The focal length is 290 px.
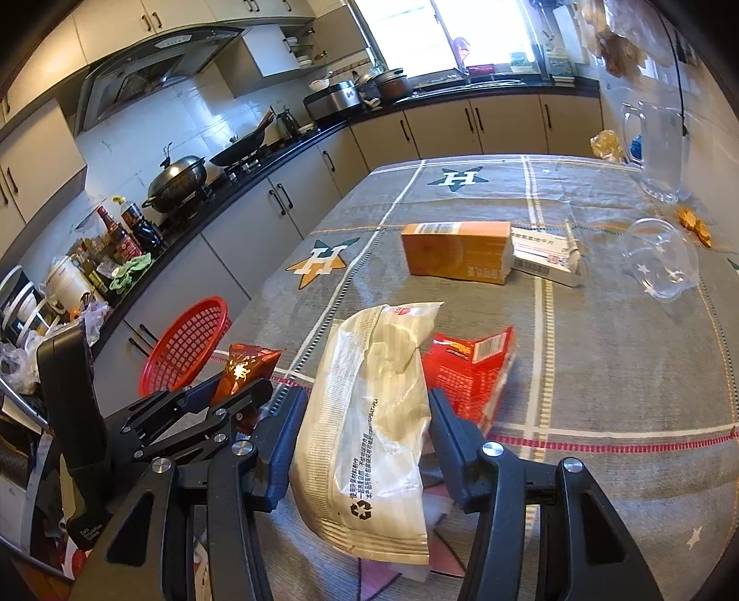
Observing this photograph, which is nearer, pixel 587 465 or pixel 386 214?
pixel 587 465

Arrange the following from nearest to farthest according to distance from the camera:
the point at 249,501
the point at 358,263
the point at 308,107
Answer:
1. the point at 249,501
2. the point at 358,263
3. the point at 308,107

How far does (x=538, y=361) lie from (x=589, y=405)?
0.052m

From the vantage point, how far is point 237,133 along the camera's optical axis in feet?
4.420

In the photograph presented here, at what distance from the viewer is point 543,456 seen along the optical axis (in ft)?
0.435

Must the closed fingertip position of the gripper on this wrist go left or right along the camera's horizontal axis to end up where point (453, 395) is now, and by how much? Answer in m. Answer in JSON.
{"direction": "right", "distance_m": 0.058}

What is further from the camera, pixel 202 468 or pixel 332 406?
pixel 332 406

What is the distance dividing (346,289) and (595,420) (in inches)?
10.43

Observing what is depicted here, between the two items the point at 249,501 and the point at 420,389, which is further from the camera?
the point at 420,389

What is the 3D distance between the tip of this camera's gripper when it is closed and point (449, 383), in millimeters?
77

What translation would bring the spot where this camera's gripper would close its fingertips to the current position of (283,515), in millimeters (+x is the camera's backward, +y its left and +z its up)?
(-29, 58, -101)

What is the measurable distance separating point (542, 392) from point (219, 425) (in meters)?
0.208

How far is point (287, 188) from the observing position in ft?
3.676

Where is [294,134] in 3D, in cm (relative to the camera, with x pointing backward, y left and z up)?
(-152.5, 45.5, 120.2)

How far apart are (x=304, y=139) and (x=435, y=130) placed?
0.702 metres

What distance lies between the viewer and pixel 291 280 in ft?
1.189

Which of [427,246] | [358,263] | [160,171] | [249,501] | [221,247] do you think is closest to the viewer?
[249,501]

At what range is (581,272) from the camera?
0.208 m

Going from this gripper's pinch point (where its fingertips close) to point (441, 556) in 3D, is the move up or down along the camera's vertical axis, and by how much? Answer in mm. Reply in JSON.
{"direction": "down", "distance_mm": 99}

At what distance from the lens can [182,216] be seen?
3.220 feet

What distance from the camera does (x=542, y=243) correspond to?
0.233 metres

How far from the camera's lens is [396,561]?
6.8 cm

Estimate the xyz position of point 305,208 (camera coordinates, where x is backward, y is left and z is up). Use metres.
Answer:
(-1.228, 0.277, 0.513)

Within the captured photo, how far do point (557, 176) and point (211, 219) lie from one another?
0.993 m

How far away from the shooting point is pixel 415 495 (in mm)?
80

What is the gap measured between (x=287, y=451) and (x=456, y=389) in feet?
0.425

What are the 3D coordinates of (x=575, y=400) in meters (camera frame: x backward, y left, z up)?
(-0.146, -0.142, -0.054)
